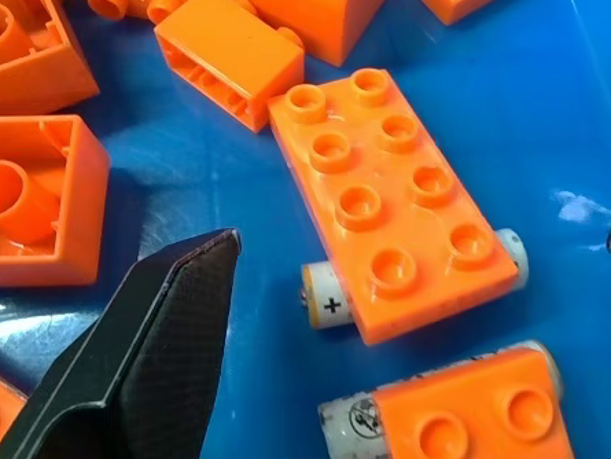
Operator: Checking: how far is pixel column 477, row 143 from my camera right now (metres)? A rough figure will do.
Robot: around 0.13 metres
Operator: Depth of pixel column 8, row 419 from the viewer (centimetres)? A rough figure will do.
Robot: around 9 centimetres
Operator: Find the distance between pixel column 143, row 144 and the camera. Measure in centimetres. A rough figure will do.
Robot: around 13 centimetres
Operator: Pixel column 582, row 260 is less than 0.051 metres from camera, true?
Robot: no
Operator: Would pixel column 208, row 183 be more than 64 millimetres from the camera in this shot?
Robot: yes
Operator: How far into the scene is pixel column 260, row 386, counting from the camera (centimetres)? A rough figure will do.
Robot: around 11 centimetres
